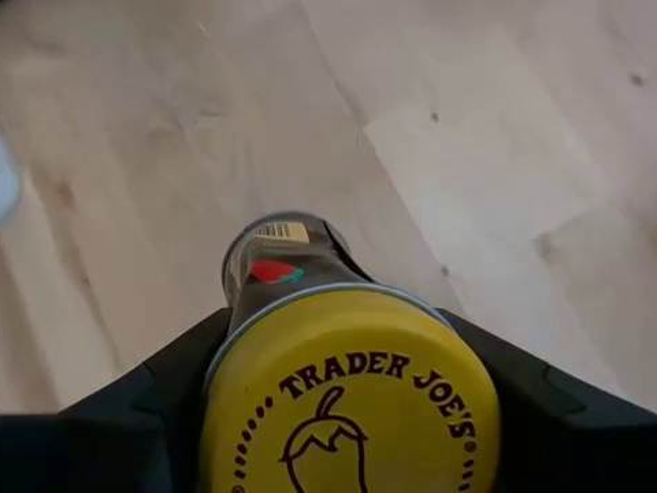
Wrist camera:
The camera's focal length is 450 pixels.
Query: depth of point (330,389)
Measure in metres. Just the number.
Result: 0.07
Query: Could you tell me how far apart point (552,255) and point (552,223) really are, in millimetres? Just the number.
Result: 16
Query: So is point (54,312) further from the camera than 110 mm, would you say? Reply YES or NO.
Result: YES
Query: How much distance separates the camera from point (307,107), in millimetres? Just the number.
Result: 259
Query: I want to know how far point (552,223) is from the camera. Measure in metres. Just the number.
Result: 0.24
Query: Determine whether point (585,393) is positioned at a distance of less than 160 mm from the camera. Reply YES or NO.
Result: YES
